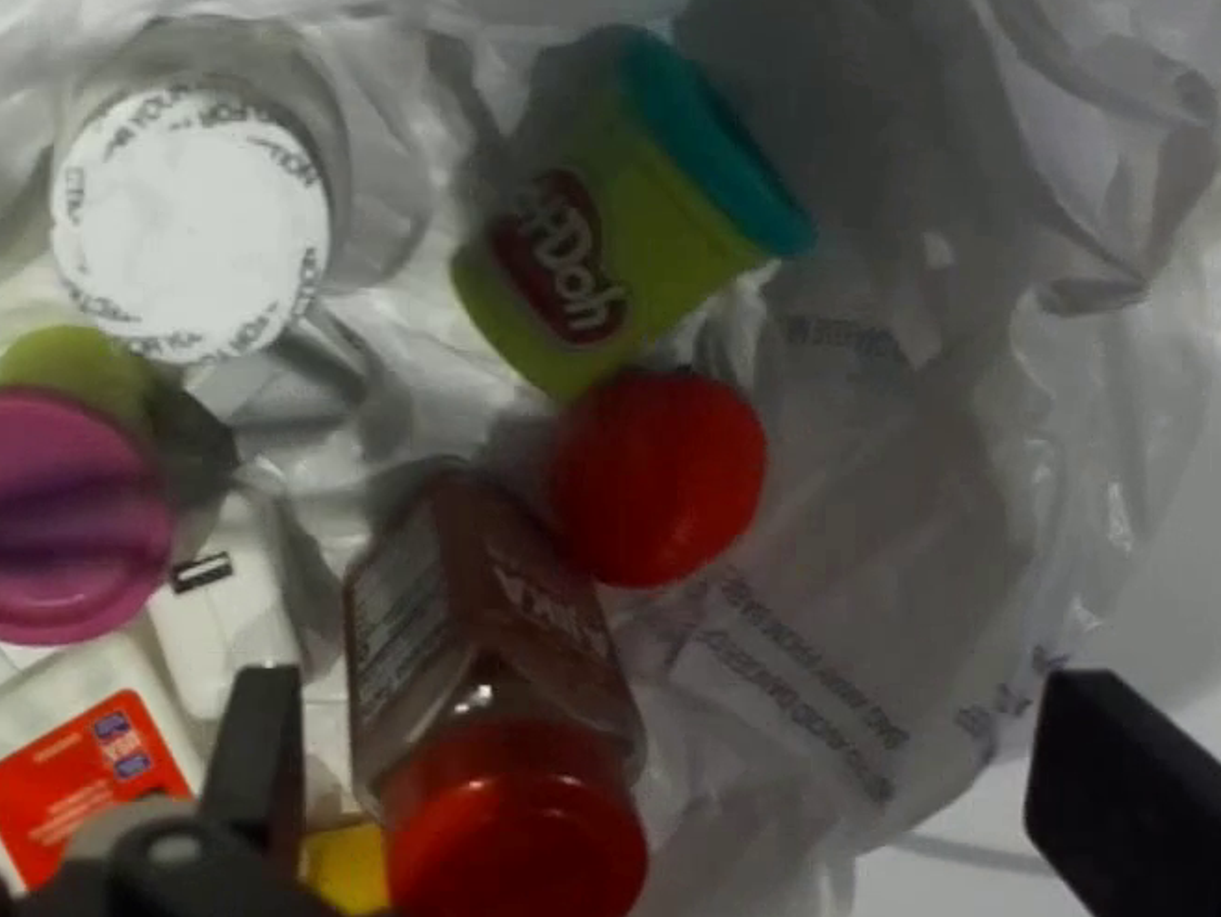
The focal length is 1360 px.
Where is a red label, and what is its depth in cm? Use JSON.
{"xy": [88, 771], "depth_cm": 29.0}
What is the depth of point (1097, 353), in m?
0.25
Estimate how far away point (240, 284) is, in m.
0.20
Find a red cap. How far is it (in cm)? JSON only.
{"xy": [518, 862], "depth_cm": 22.2}
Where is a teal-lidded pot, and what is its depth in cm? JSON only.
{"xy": [622, 216], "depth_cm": 23.6}
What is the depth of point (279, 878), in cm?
11.2
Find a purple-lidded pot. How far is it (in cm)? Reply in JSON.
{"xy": [30, 516], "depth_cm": 24.8}
